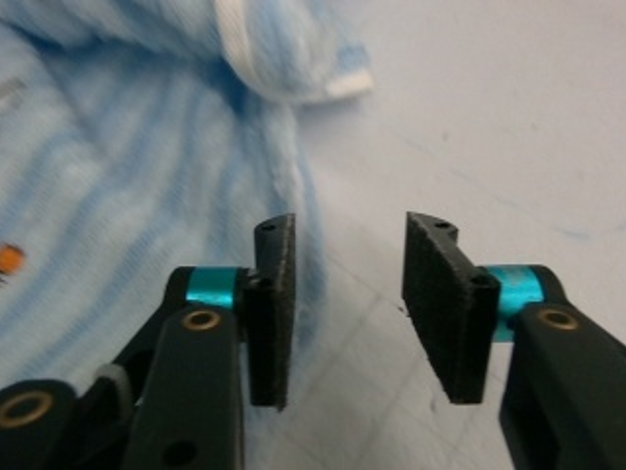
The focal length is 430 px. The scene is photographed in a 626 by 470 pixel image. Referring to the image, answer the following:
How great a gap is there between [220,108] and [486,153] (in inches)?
3.94

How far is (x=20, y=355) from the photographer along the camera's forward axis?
0.11m

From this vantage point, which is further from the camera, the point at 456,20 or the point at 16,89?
the point at 456,20

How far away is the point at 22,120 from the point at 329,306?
114 mm

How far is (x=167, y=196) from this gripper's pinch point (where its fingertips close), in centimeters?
5.2

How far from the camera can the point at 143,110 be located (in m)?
0.14

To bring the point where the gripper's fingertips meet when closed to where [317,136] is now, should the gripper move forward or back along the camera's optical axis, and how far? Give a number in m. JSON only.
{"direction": "forward", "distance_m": 0.042}

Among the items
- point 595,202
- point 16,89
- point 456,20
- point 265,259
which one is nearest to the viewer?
point 265,259

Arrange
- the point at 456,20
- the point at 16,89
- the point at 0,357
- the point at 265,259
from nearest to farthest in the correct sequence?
1. the point at 265,259
2. the point at 0,357
3. the point at 16,89
4. the point at 456,20

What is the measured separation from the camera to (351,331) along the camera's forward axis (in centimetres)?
12.3

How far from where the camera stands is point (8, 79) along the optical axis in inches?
5.30

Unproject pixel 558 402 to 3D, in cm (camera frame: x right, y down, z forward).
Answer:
(3.2, 2.2, 5.5)

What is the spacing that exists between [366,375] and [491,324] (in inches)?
2.11

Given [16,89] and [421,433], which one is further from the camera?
[16,89]

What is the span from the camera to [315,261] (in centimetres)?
13.2

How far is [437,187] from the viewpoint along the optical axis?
0.498ft

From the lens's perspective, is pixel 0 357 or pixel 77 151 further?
pixel 77 151

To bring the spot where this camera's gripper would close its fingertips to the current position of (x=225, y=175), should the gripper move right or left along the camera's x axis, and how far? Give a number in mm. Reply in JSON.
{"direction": "left", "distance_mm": 32}

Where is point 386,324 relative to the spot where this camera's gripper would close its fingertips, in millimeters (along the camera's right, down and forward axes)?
(14, 20, 13)

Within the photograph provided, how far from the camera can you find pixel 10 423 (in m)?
0.05

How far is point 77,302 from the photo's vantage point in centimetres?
11.6

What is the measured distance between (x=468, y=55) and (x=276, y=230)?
147 millimetres

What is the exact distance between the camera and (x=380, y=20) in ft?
0.63

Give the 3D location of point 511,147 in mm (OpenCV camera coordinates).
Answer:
(77, -34, 166)

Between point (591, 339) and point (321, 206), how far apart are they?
3.56 inches

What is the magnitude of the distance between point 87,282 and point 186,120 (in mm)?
58

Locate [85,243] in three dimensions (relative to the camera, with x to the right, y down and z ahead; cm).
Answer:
(-6.7, 0.3, 12.3)
